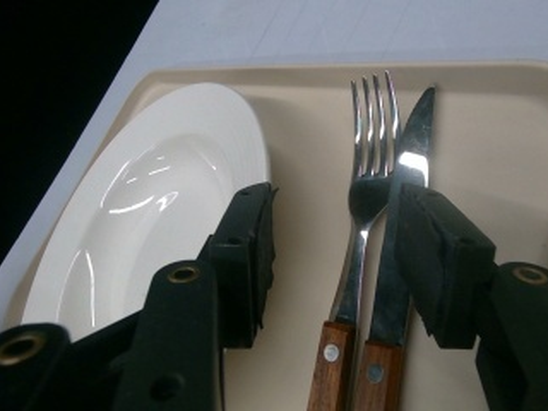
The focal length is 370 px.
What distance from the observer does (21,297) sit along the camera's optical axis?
0.359 metres

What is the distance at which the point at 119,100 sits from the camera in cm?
44.2

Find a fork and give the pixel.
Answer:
(370,196)

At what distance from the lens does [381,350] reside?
0.393 feet

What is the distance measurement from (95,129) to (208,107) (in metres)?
0.297

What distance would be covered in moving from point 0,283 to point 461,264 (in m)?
0.529

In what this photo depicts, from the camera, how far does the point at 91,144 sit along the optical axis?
43.8 centimetres

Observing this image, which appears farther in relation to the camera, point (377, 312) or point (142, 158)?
point (142, 158)

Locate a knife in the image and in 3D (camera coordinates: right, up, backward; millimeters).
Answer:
[410,163], at (55, 17, -145)

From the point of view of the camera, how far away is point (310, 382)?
14.3 cm

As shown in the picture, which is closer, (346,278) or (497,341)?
(497,341)

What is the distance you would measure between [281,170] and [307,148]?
0.019m

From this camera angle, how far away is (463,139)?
0.448 feet

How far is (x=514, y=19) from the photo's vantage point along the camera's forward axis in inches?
5.75

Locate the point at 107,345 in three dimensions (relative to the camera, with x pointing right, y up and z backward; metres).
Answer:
(-0.027, -0.023, -0.064)

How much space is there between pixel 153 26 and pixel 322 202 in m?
0.405

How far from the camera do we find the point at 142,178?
0.263 m

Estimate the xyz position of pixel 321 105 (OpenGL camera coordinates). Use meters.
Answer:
(0.026, 0.054, -0.199)

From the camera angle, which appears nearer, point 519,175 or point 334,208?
point 519,175
